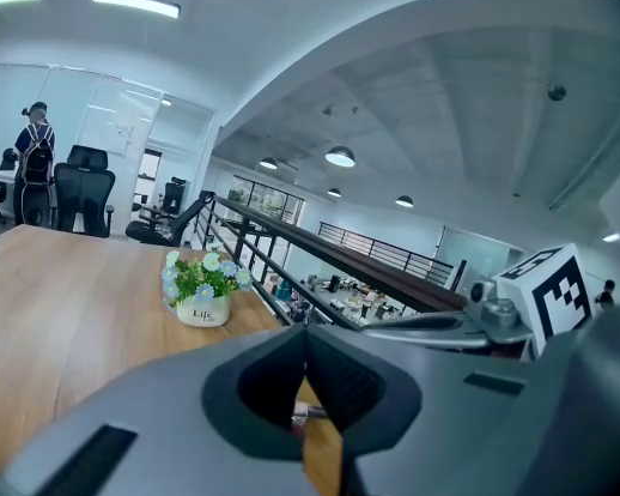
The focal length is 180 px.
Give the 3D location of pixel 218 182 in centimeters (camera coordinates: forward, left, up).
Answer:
(485.0, 277.9, 196.4)

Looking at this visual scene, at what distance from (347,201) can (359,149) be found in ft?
6.943

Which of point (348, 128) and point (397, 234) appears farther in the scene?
point (397, 234)

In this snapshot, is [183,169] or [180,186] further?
[183,169]

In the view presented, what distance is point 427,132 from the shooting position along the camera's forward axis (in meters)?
2.779

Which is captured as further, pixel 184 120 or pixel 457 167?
pixel 457 167

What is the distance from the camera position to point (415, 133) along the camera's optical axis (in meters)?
2.948

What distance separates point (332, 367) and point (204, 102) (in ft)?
11.398

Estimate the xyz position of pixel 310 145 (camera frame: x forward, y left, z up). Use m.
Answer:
(4.711, -0.043, 2.951)

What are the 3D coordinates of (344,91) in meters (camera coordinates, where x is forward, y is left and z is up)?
(2.410, -0.622, 2.639)

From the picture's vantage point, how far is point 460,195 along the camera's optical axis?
14.385 feet

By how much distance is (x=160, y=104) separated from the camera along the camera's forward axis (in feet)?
5.759

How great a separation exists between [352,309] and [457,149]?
4.458m

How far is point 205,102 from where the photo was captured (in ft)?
6.714

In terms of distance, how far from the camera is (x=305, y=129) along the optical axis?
3928 millimetres

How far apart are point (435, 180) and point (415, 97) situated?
10.327 ft

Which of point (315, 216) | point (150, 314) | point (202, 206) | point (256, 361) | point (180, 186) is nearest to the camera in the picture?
point (256, 361)

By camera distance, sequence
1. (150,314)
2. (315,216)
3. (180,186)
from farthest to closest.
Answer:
1. (315,216)
2. (180,186)
3. (150,314)

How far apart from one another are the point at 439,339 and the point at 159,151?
569.3cm

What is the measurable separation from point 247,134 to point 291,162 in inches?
63.61

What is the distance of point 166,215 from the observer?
10.160 feet

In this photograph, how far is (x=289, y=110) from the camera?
10.641 ft

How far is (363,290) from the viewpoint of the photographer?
5.004 meters
